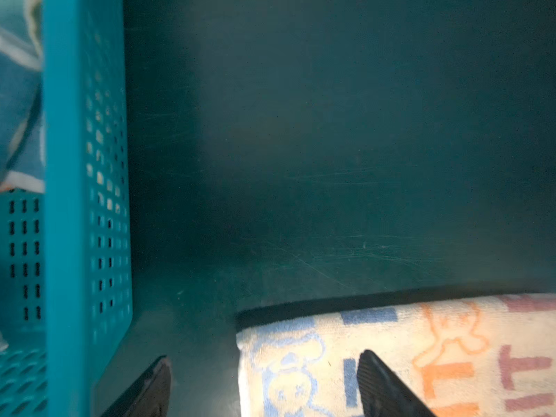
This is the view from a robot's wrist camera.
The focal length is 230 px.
Measured from the fingertips, the lettered towel @ column 486, row 355 is 20.4 cm away.
